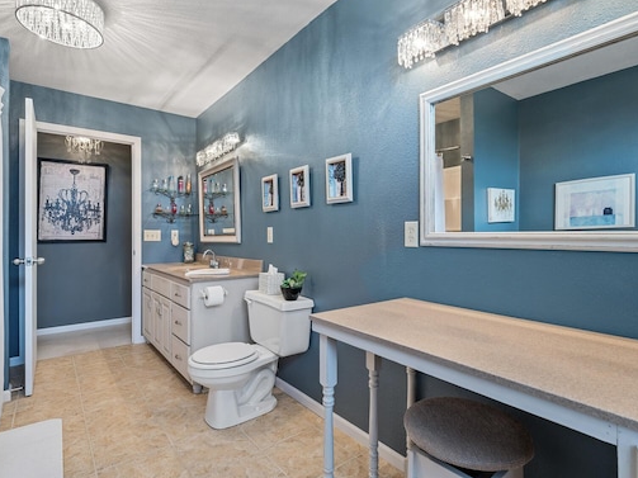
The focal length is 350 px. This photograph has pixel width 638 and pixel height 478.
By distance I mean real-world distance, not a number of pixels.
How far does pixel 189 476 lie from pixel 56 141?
387 cm

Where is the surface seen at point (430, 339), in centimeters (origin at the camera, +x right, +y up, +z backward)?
(33, -29, -103)

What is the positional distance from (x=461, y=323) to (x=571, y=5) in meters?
1.06

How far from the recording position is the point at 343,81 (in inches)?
76.4

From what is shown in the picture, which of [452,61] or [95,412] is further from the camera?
[95,412]

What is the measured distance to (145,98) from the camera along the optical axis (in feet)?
11.0

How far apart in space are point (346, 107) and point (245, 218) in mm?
1365

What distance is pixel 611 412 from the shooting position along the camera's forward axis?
0.61m

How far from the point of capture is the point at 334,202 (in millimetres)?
1987

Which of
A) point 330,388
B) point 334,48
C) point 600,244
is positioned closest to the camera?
point 600,244

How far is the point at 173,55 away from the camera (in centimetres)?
256

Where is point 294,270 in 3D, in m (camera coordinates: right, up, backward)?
(-0.16, -0.21, -2.36)

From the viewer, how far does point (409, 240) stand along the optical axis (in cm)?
159

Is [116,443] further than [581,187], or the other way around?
[116,443]

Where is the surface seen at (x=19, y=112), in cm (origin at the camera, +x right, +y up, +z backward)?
(-248, 105, -293)

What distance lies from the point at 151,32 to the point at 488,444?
276cm

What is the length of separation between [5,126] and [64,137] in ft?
5.58

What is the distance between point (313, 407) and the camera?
2183mm

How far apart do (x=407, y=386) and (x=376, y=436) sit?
257mm

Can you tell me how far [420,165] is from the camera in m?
1.53

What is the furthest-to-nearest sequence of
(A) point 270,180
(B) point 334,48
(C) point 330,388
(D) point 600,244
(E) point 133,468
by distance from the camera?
(A) point 270,180 > (B) point 334,48 > (E) point 133,468 > (C) point 330,388 > (D) point 600,244

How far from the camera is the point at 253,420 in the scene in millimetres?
2077

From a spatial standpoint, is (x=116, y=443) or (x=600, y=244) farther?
(x=116, y=443)
